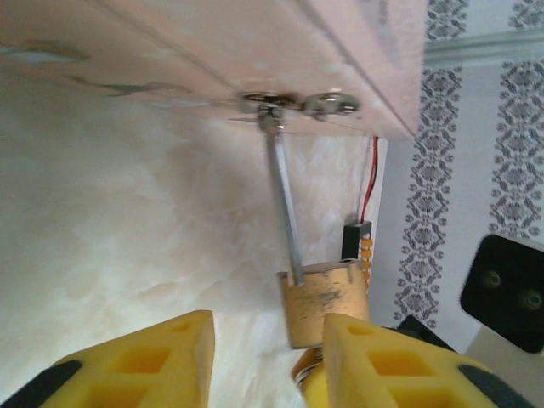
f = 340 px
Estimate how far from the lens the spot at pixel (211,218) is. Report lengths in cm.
17.2 cm
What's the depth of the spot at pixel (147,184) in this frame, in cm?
13.4 cm
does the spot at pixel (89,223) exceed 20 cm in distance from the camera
nope
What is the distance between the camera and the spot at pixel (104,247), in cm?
11.9 cm
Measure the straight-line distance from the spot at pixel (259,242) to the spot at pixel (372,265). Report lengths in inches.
18.5 in
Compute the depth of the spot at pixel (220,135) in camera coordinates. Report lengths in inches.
6.8 in
